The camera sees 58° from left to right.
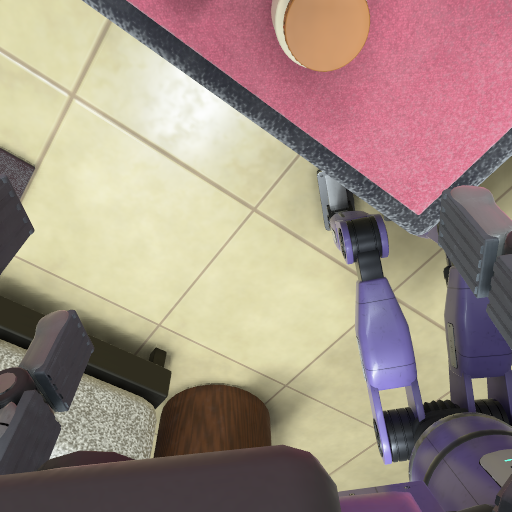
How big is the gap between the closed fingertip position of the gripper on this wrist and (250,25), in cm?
35.5

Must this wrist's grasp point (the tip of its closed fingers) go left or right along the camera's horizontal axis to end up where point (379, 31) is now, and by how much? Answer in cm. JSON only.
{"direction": "right", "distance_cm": 12.3}

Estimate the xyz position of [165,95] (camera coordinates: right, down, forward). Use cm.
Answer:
(-24.3, -43.1, 124.2)

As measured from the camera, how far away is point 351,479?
235.4cm

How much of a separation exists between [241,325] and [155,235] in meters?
0.484

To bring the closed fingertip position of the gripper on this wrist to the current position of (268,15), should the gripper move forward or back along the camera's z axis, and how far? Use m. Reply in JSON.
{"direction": "forward", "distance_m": 0.279}

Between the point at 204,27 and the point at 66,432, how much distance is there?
1226 mm

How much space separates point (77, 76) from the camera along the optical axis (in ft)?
3.968

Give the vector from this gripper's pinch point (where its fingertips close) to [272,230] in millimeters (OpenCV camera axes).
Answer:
(58, -78, 1338)

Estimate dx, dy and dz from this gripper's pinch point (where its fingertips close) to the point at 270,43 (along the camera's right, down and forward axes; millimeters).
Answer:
(19, -201, 293)

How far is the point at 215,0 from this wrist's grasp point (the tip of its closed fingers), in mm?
357

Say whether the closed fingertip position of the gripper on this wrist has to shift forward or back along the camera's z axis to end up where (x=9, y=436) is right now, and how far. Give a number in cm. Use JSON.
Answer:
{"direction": "back", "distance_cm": 2.9}

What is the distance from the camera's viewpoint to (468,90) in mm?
476

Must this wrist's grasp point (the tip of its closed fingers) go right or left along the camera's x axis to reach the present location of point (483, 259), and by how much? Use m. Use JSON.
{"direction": "right", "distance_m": 0.065}

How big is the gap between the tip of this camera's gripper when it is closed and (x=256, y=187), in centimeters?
126.6

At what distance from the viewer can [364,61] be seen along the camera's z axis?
1.503ft

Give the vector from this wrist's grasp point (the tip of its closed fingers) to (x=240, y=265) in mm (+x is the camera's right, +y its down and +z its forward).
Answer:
(-48, 36, 1416)

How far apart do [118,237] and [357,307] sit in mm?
862

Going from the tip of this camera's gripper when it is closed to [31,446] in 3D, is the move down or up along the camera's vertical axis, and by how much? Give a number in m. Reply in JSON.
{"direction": "down", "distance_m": 0.058}

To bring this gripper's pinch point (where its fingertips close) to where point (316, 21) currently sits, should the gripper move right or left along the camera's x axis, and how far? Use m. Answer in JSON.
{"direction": "right", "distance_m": 0.050}
